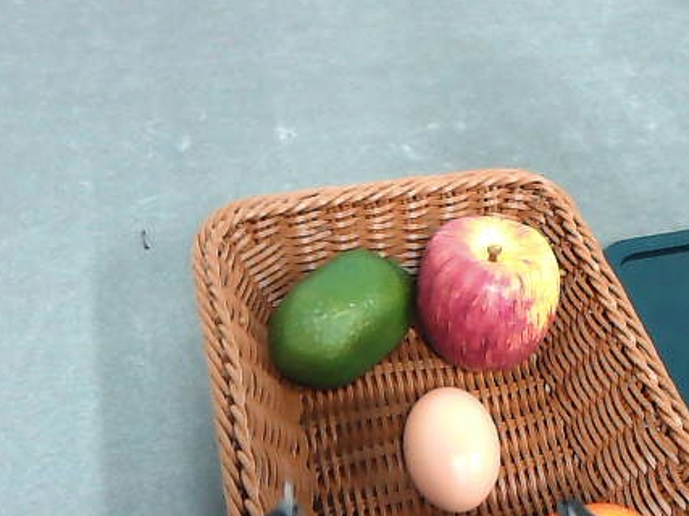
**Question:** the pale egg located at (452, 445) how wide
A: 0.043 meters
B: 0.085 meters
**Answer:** A: 0.043 meters

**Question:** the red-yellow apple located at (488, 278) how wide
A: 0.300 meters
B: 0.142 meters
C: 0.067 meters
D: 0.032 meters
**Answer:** C: 0.067 meters

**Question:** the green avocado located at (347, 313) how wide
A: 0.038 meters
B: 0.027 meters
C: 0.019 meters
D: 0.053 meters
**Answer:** D: 0.053 meters

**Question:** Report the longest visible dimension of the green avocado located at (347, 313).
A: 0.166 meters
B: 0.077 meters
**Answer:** B: 0.077 meters

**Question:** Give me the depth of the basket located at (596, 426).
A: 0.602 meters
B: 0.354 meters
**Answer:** B: 0.354 meters

